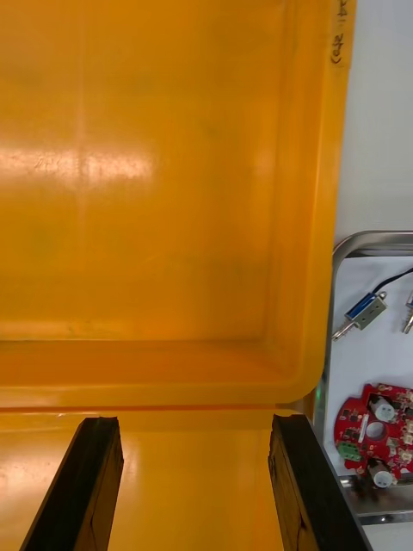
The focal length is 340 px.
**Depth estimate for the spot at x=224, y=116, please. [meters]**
0.257 meters

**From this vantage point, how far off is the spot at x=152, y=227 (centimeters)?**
26.4 centimeters

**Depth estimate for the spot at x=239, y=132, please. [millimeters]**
260 millimeters

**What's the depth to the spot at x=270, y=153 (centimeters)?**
26.5 centimeters

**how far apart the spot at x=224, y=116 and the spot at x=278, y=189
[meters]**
0.070 meters

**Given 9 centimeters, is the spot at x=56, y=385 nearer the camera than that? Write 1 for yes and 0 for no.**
0

